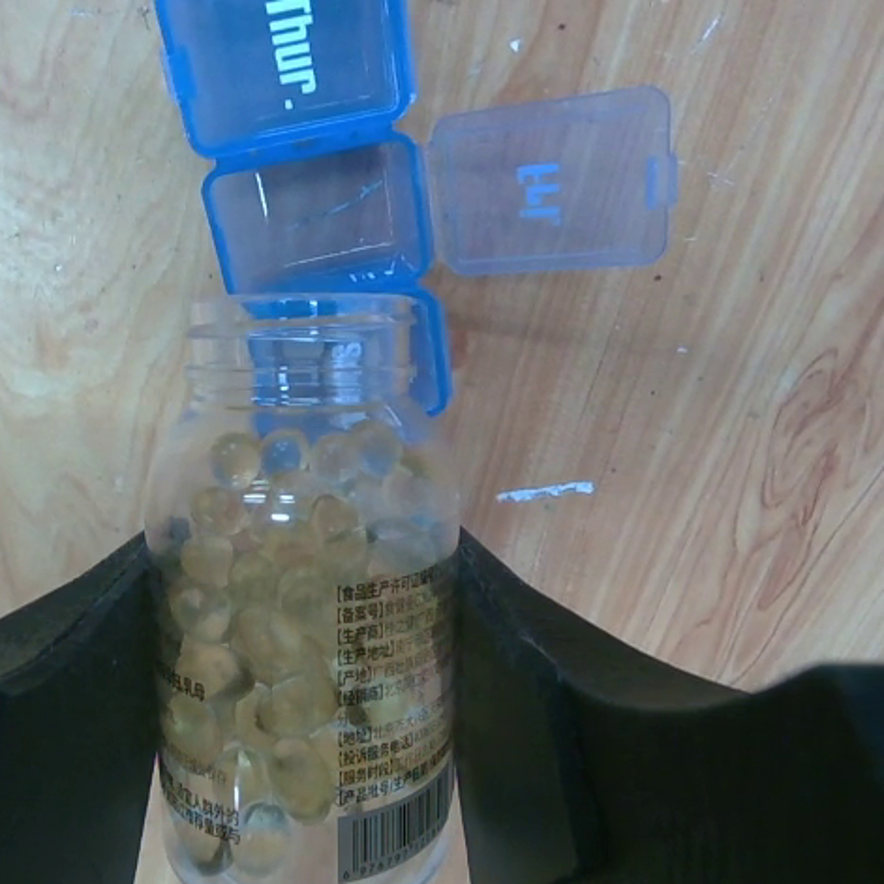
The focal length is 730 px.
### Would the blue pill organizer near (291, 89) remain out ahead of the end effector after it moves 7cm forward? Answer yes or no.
No

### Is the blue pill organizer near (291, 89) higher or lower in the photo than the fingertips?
Higher

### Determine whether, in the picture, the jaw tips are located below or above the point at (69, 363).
Below

